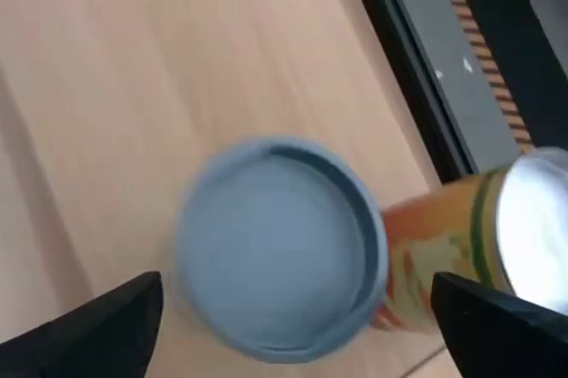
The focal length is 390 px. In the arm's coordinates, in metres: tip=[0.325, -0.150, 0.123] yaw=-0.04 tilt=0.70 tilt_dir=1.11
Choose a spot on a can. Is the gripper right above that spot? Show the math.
Can: at (522, 228)
Where the gripper would land: (284, 291)
Offset right in the image ≈ 0.075 m
Offset up in the image ≈ 0.020 m
Image right, in the arm's axes = (cos(yaw), sin(yaw)) = (cos(-0.04), sin(-0.04)) = (0.999, -0.040)
Image up, in the arm's axes = (-sin(yaw), cos(yaw)) = (0.040, 0.999)
Move = offset right × image right + offset up × image up = 0.075 × (0.999, -0.040) + 0.020 × (0.040, 0.999) = (0.076, 0.017) m
New position = tip + move = (0.325, -0.150) + (0.076, 0.017) = (0.401, -0.133) m
Distance to move = √(0.076² + 0.017²) = 0.078 m
Lined up (within 0.02 m)? 0.078 ≥ 0.02, so no
